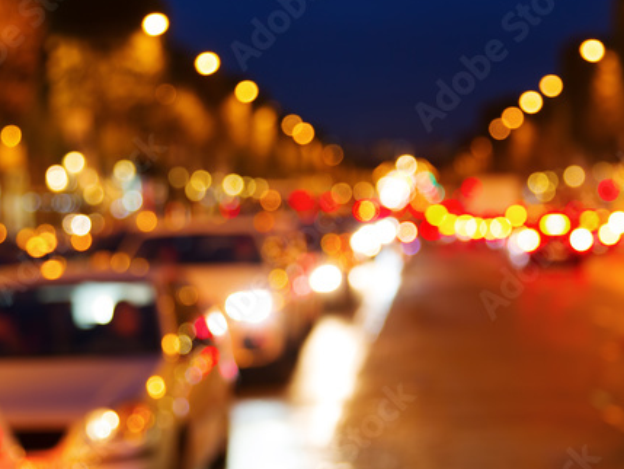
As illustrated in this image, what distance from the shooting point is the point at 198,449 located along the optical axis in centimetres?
1174

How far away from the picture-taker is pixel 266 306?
2056cm

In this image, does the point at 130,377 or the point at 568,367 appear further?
the point at 568,367

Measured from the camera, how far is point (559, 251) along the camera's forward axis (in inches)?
1990

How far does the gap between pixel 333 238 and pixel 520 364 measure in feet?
54.5

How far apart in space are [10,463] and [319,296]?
2440cm

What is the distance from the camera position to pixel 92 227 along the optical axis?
7325cm

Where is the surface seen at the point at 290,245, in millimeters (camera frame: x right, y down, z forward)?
(-323, 163, 28034)

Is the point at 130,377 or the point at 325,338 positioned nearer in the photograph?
the point at 130,377

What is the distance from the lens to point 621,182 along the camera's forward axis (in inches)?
3021

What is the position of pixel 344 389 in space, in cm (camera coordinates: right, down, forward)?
(33, 160, 1943)

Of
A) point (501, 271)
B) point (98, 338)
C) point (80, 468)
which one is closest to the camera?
point (80, 468)

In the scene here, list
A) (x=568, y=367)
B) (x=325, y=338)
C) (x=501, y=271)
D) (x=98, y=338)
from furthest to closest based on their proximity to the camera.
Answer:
(x=501, y=271)
(x=325, y=338)
(x=568, y=367)
(x=98, y=338)

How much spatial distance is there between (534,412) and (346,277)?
67.2 ft

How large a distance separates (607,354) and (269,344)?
4.15 meters

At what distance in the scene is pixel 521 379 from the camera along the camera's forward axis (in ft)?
64.7

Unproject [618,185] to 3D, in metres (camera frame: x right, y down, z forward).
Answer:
(11.38, -1.81, 69.35)

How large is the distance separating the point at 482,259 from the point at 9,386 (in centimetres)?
5648

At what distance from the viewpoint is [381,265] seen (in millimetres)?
66199

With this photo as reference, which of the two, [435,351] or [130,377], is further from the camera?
[435,351]

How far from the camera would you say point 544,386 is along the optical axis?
18.8 m

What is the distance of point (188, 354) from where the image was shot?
12.2m

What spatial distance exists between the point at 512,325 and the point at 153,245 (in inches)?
290
